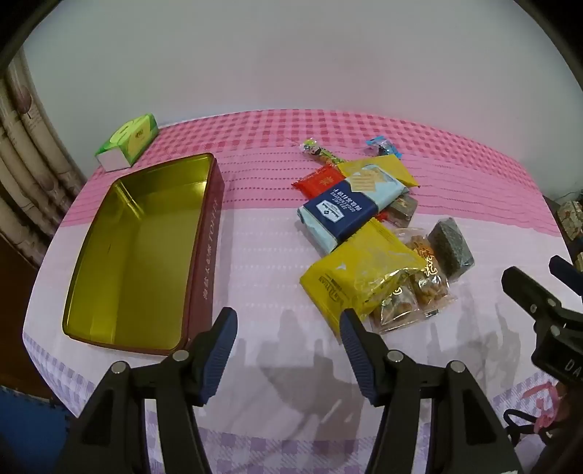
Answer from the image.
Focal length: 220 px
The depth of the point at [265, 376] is 16.7 cm.
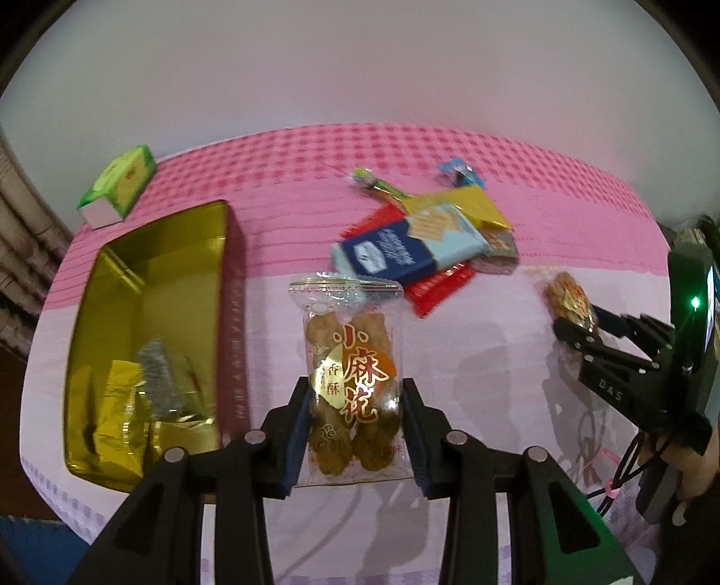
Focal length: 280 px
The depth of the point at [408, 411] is 9.6 cm.
